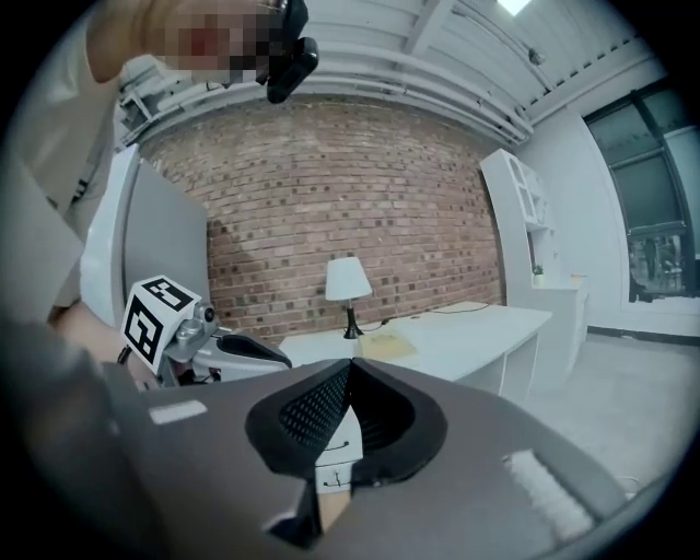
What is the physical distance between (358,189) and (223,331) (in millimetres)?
992

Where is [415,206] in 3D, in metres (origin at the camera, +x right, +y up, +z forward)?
(0.416, 0.477, 1.002)

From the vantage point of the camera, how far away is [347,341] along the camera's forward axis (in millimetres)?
706

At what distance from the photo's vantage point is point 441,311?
93.6cm

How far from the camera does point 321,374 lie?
0.269ft

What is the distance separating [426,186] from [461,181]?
408mm

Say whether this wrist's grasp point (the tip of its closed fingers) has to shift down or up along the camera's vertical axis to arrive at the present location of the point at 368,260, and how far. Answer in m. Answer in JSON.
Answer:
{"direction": "up", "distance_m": 0.153}

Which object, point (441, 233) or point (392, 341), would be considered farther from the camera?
point (441, 233)

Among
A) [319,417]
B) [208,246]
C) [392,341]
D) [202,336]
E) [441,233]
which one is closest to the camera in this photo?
[319,417]

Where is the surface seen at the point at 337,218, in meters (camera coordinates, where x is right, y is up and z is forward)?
(-0.083, 0.343, 0.906)

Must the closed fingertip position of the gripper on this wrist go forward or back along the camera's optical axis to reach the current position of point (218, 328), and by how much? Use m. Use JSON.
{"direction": "forward", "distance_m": 0.066}

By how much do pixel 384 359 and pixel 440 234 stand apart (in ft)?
3.141

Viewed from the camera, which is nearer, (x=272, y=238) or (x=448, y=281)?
(x=272, y=238)

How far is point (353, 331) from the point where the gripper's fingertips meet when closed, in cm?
65.6

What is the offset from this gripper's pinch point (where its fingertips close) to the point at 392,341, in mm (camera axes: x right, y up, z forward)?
(137, -153, 403)

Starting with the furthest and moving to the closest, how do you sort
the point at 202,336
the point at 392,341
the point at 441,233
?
the point at 441,233 > the point at 392,341 > the point at 202,336

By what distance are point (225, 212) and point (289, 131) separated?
683 mm

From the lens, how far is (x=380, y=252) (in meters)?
0.949

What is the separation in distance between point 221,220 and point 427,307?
1.362 m

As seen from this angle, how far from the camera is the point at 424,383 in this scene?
0.070m

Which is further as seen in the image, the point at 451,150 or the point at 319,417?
the point at 451,150

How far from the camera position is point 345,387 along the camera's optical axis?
0.095m

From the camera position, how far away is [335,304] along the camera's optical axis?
89.4cm

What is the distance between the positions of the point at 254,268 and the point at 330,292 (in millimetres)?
469

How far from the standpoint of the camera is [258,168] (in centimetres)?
81.9

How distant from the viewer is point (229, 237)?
0.790 meters

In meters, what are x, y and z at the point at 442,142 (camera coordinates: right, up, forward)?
(0.780, 1.173, 1.081)
